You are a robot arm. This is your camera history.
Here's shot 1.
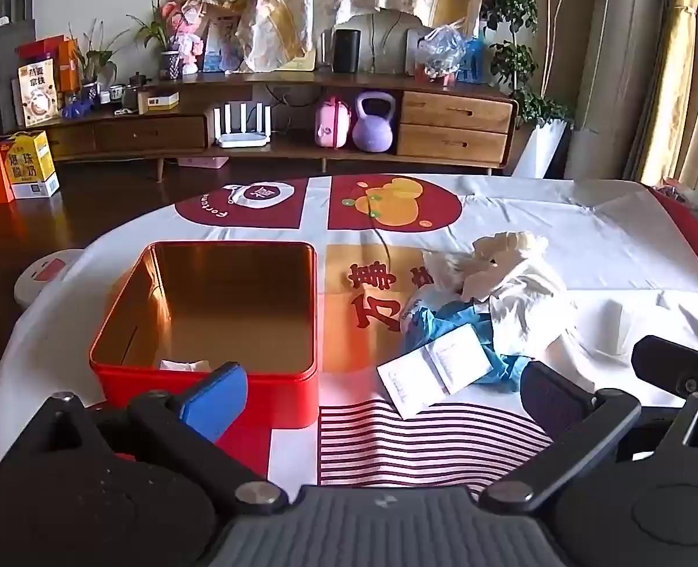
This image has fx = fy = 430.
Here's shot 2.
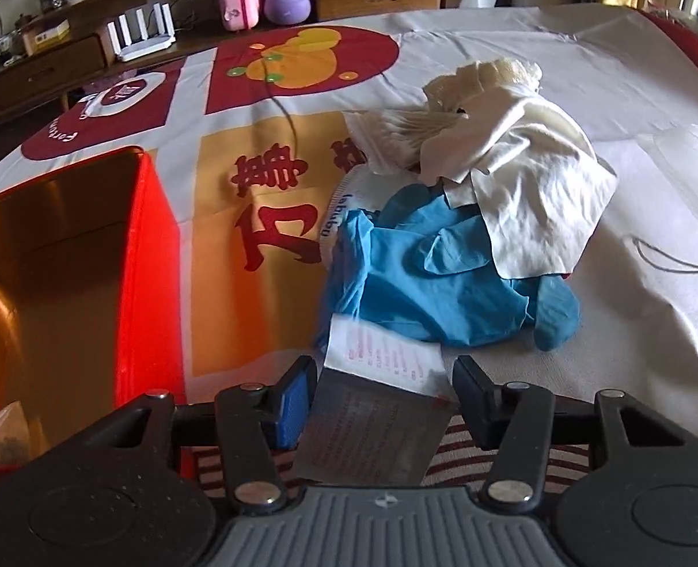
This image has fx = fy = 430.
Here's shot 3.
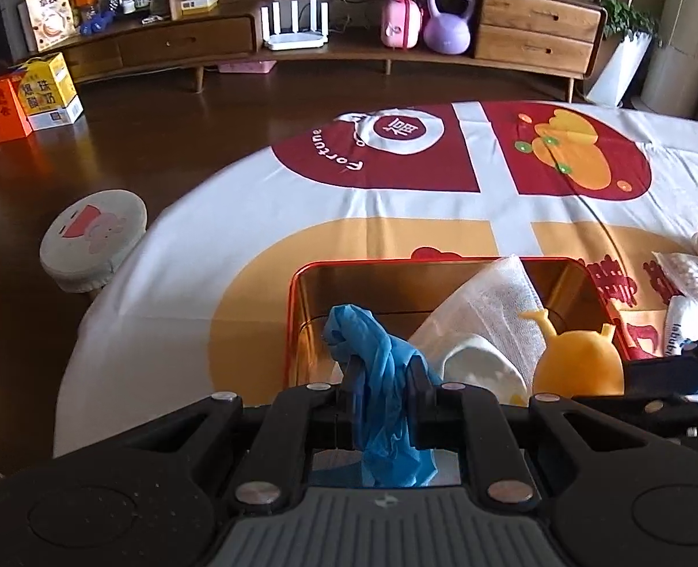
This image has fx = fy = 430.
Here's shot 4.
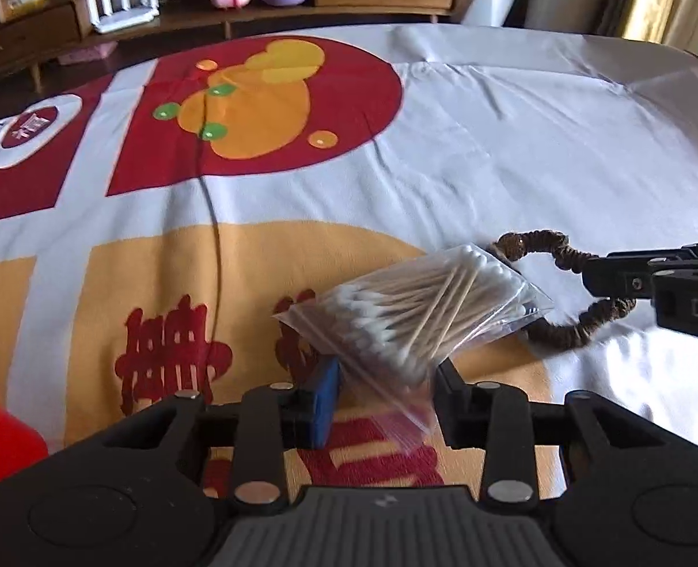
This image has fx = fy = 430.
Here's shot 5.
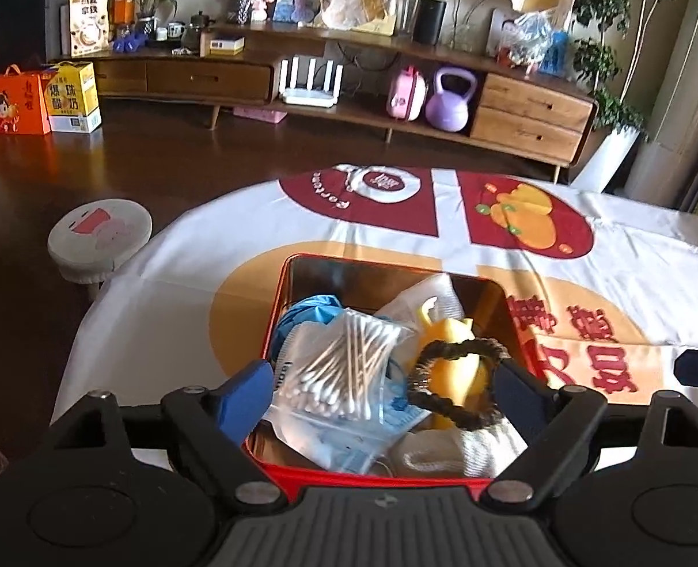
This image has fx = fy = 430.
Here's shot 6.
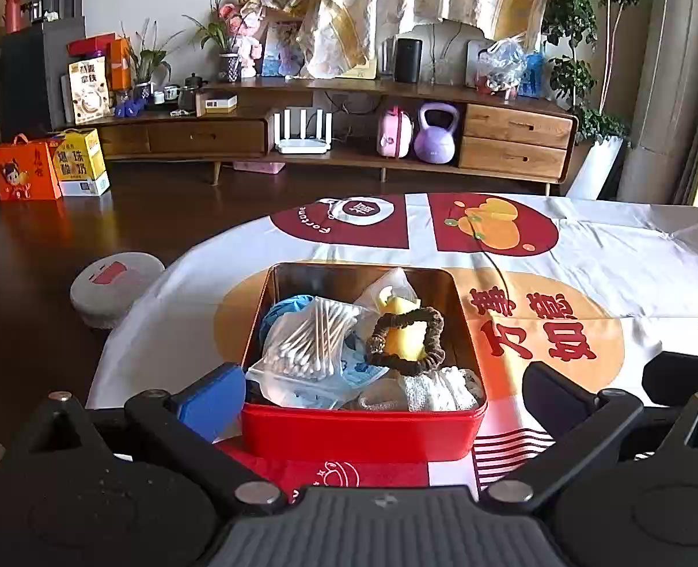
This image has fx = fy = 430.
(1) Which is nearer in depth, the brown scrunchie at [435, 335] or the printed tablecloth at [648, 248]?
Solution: the brown scrunchie
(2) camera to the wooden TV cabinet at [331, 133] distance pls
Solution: about 6.6 feet
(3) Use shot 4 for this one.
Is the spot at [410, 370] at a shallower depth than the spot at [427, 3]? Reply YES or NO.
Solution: YES
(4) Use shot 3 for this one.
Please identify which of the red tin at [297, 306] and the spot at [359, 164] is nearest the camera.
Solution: the red tin at [297, 306]
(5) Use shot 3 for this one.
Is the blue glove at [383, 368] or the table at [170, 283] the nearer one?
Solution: the blue glove
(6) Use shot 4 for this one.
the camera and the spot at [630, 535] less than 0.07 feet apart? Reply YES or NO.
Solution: NO
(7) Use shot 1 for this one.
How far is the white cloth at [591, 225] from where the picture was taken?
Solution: about 2.2 feet
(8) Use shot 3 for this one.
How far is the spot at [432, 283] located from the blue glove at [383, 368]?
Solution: about 0.5 feet
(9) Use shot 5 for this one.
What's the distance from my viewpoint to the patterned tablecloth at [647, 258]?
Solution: about 1.8 feet
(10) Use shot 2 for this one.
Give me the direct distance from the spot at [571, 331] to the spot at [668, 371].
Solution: about 0.2 feet
